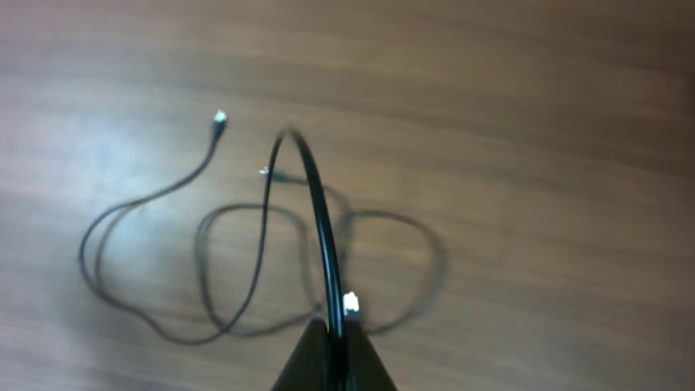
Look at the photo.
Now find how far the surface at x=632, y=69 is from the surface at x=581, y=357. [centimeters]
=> I get 32 cm.
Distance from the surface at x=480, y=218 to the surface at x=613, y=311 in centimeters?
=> They're about 15 cm apart.
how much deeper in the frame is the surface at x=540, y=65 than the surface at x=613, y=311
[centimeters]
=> 7 cm behind.
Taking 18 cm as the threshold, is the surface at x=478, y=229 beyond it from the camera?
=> Yes.
